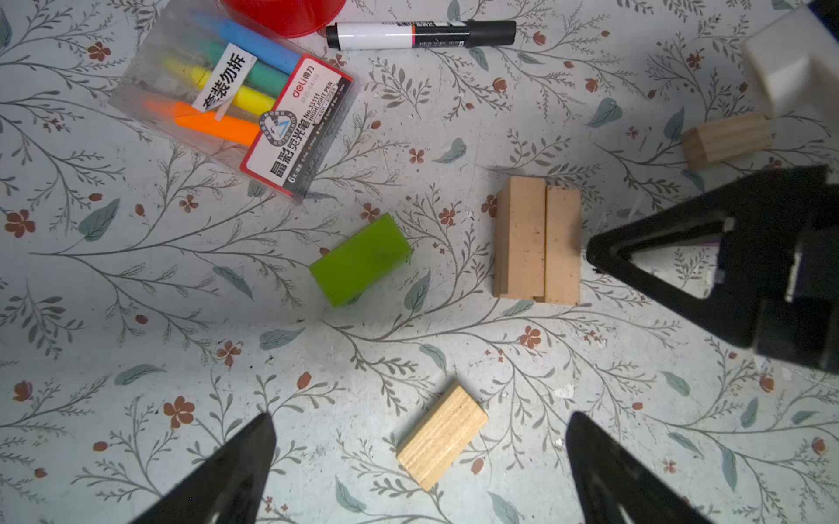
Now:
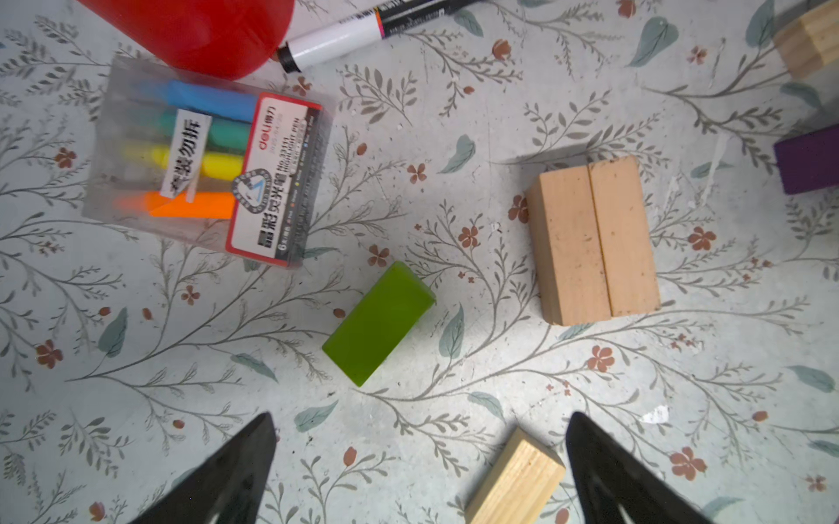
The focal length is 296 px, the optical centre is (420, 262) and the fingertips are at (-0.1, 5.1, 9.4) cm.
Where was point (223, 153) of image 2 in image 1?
[257, 90]
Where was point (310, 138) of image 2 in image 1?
[337, 100]
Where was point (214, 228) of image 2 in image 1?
[228, 152]
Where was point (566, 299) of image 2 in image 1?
[513, 273]
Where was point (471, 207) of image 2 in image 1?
[454, 194]
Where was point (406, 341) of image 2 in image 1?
[378, 288]
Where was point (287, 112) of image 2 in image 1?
[323, 75]
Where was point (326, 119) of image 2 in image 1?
[352, 92]
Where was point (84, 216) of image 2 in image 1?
[104, 106]
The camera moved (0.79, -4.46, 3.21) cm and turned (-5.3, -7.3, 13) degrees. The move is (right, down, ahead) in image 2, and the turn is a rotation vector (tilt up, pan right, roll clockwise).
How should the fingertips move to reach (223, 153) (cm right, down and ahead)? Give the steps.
In image 1: (257, 90)
Lens distortion: small, but non-square pixels can throw off triangulation
Depth ≈ 18.0 cm
Right of the camera ≈ -12.0 cm
Down from the camera ≈ -6.2 cm
From the fingertips = (right, down, depth) - fingertips = (-12.0, -6.2, 18.0) - (-0.1, 5.1, 9.4) = (-11.9, -11.3, 8.6) cm
Between the fingers? no
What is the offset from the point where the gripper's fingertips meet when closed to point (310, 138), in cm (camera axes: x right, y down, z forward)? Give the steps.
In image 1: (337, 100)
Lens distortion: small, but non-square pixels can throw off triangulation
Depth ≈ 17.4 cm
Right of the camera ≈ -6.5 cm
Down from the camera ≈ -6.8 cm
From the fingertips = (right, down, depth) - fingertips = (-6.5, -6.8, 17.4) - (-0.1, 5.1, 9.4) = (-6.4, -11.9, 8.0) cm
Between the fingers? no
